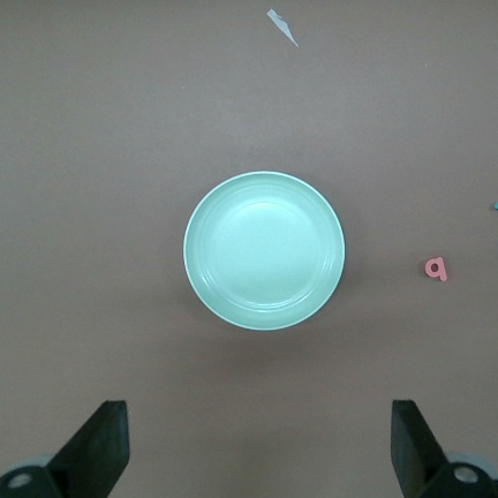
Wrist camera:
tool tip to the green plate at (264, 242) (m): 0.409
